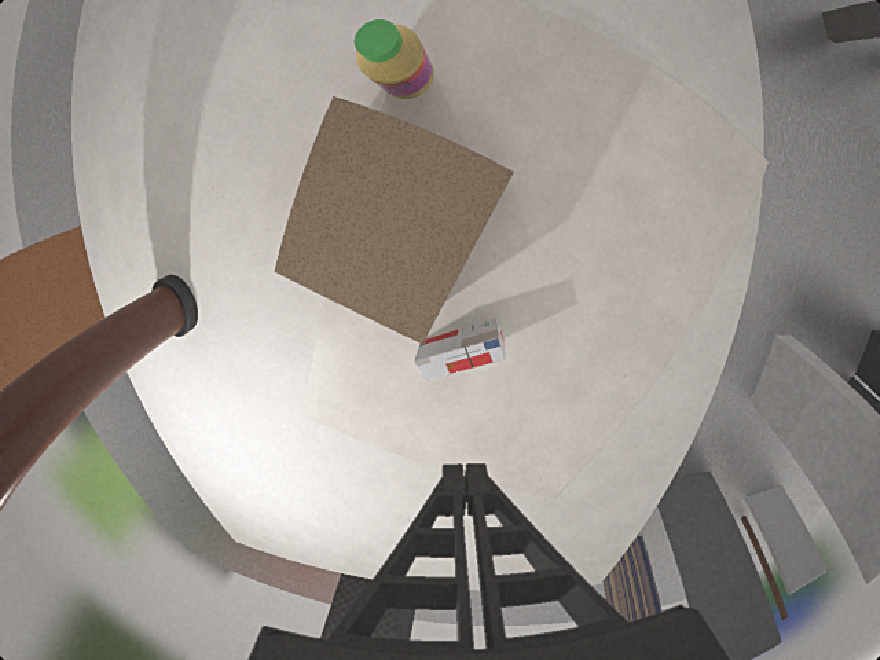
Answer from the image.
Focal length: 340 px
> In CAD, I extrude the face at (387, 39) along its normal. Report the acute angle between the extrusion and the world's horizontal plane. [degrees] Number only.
89
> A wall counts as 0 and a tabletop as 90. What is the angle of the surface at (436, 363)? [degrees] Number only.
89
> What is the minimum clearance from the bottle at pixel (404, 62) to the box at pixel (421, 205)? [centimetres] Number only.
2.2
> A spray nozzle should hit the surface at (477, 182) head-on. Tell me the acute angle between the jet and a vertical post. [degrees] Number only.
0
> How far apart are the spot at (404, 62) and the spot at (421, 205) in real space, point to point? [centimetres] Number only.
10.8
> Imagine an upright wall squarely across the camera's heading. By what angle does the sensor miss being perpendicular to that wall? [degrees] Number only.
27
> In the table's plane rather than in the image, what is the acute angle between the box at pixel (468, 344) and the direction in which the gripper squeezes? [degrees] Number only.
21
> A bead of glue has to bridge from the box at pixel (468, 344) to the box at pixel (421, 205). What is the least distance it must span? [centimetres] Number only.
2.9
